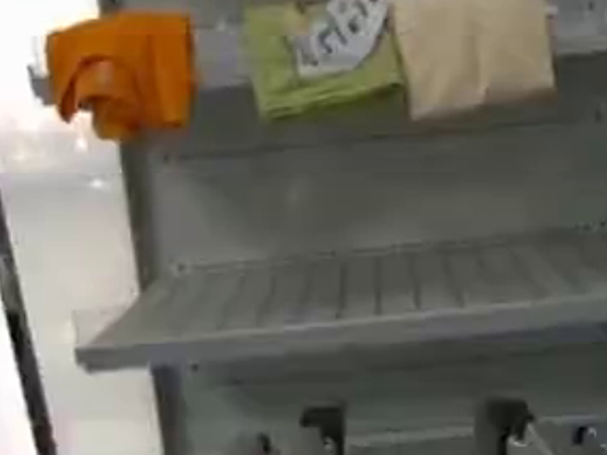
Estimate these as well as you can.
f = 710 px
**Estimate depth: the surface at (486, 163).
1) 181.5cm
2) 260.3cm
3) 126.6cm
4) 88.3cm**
3

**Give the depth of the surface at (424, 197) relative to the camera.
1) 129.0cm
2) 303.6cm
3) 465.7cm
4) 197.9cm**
1

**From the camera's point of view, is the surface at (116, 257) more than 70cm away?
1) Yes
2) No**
1

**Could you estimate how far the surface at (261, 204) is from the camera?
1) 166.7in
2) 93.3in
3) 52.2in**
3

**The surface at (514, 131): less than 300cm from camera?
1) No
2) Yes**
2

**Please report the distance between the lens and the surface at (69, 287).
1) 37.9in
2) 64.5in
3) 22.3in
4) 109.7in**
2

